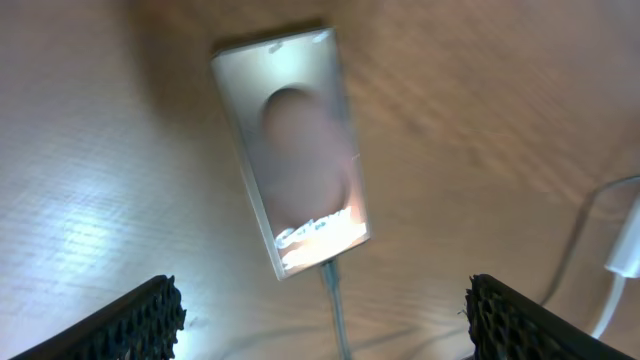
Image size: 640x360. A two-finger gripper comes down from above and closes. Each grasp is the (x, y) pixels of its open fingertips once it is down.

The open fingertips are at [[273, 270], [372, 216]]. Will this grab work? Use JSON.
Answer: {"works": false, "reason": "off_balance"}

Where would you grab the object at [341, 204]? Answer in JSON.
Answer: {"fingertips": [[237, 184], [354, 144]]}

